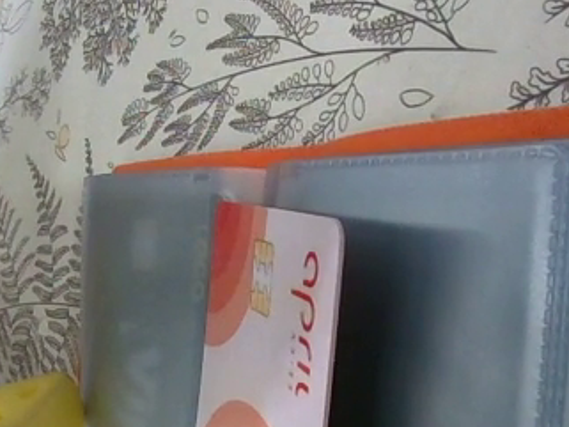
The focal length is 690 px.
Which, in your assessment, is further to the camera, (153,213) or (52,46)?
(52,46)

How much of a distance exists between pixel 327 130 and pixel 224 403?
0.053 meters

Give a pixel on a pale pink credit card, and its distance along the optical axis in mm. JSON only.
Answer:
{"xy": [270, 369], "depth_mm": 98}

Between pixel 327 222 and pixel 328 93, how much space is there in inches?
1.96

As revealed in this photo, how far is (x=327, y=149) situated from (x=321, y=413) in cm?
5.1

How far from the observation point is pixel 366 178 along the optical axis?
0.332 ft

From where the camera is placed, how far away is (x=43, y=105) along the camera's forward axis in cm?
23.0

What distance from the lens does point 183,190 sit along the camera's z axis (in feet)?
0.448

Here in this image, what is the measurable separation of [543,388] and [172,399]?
0.254 ft

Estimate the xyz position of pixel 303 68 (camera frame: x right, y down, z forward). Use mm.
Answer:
(4, -28, 137)

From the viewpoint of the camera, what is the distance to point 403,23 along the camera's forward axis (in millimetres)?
119

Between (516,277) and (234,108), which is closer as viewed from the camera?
(516,277)

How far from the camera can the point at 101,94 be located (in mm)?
199

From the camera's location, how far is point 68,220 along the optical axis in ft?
0.674

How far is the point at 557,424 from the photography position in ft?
0.246

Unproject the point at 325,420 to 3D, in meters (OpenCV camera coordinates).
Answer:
(0.005, 0.026, 0.085)

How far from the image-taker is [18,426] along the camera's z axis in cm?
13.8

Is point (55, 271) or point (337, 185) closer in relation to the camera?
point (337, 185)
